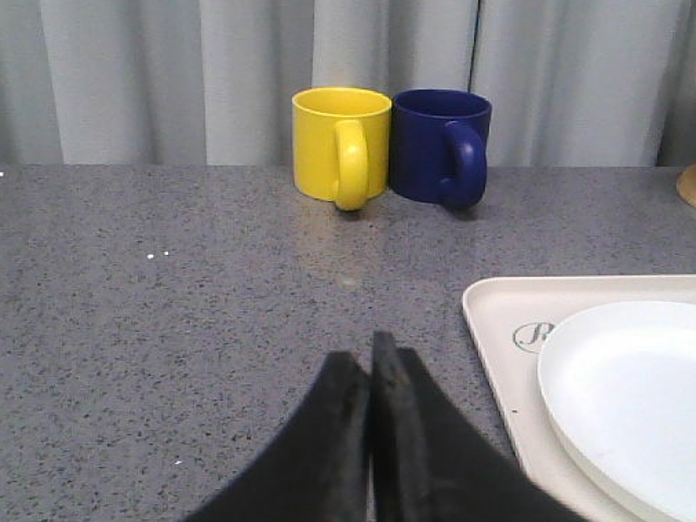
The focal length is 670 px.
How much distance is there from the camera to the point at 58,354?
1.326 feet

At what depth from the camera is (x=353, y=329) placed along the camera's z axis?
42.9 cm

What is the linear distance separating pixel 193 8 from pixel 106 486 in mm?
448

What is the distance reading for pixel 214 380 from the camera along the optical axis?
38.4 cm

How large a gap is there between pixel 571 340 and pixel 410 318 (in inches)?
3.98

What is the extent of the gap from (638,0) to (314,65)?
11.85 inches

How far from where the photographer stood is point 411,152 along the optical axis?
58.9 centimetres

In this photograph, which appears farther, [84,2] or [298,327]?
[84,2]

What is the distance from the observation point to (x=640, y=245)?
536 mm

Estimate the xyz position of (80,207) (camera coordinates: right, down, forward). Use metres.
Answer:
(-0.226, -0.046, 0.581)

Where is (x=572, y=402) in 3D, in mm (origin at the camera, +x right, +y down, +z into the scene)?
(123, 77, 370)

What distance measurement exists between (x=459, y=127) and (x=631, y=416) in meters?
0.28

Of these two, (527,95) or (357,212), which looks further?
(527,95)

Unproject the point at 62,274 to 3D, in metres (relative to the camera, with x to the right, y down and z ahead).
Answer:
(-0.200, 0.009, 0.484)

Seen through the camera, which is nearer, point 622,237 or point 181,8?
point 622,237

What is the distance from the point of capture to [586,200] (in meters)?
0.61

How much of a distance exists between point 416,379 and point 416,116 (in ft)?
1.60

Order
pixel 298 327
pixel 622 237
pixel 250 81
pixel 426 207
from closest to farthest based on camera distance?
pixel 298 327, pixel 622 237, pixel 426 207, pixel 250 81

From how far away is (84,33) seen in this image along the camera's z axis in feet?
2.00

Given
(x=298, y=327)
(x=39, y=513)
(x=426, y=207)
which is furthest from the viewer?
(x=426, y=207)

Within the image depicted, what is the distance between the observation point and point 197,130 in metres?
0.68

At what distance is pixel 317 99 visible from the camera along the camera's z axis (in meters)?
0.62

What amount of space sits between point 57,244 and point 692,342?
1.476ft
